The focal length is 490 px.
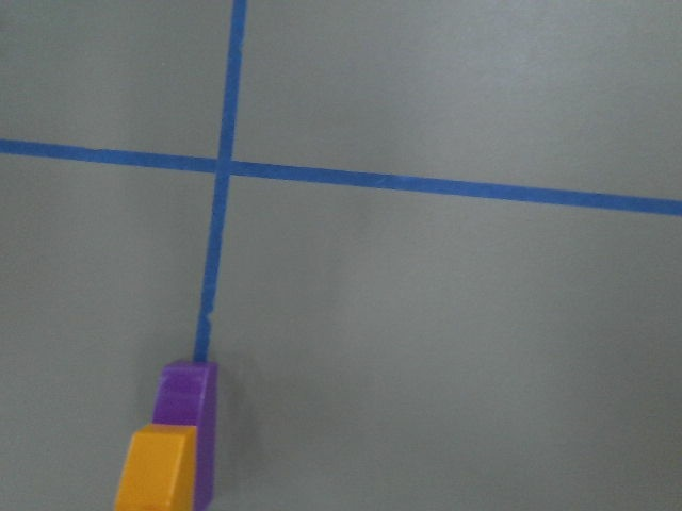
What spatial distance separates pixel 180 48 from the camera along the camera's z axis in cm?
34.4

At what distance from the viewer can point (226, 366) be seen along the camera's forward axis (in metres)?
0.336

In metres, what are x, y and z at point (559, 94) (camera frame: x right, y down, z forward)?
(0.145, -0.106, 0.327)

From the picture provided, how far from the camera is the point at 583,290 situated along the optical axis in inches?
12.72

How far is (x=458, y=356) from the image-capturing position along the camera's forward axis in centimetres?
32.7

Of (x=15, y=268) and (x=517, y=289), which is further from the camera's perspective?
(x=15, y=268)

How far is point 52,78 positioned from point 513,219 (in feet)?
1.103

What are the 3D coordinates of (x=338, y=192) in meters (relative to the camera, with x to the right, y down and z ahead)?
(-0.003, -0.042, 0.335)

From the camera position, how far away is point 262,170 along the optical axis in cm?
33.8

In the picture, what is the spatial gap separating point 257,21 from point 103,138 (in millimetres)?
135

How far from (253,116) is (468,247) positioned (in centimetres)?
17.2

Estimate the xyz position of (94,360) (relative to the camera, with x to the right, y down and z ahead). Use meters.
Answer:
(-0.172, 0.074, 0.341)

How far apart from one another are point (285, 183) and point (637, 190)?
23.3 centimetres

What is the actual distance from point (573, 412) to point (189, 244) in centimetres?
28.0

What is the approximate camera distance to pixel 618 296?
0.322 metres

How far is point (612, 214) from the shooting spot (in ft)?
1.061

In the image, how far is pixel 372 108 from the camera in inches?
13.18

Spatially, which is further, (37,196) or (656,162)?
(37,196)

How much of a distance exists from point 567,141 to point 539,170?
2.7 centimetres

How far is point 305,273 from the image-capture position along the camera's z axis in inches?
13.18
